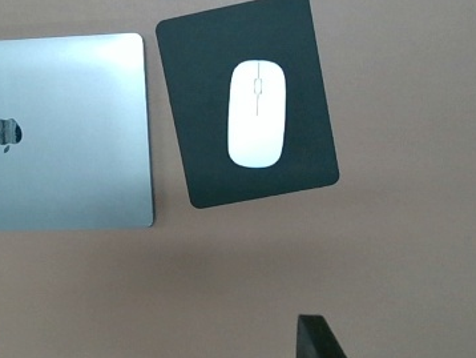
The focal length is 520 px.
<question>What is the lateral distance, with direction, from the gripper tips to the shut silver laptop at x=13, y=131?</question>
<answer>6.7 inches left</answer>
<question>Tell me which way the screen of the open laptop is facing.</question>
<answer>The laptop is not open; its lid is shut, so no screen is showing.</answer>
<question>Quick one: fingertip distance to the white mouse at x=255, y=115?</question>
<answer>15.8 inches</answer>
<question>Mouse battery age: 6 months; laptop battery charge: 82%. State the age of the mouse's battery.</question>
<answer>The mouse's battery is 6 months old.</answer>
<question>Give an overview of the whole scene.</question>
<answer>A closed silver laptop lies partly in view on the left of a plain brownish surface. To its right, a white computer mouse rests on a dark, slightly tilted mouse pad. A dark gripper finger pokes in at the bottom edge.</answer>
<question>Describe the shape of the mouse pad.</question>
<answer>The mouse pad is a flat rectangle with rounded corners.</answer>
